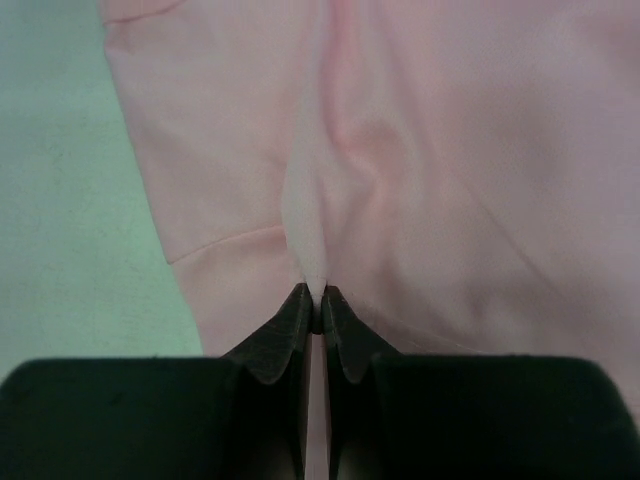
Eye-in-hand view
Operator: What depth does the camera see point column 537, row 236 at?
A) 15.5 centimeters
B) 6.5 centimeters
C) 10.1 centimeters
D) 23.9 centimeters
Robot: A)
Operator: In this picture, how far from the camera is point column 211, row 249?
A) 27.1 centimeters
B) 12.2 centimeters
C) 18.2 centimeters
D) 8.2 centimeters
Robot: C)
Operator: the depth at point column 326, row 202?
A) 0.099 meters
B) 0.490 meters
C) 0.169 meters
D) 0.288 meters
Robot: C)
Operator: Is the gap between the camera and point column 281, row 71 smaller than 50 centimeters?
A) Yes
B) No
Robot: A)
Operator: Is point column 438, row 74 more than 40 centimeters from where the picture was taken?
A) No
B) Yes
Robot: A)
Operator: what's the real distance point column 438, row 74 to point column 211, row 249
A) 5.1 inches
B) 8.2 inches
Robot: A)
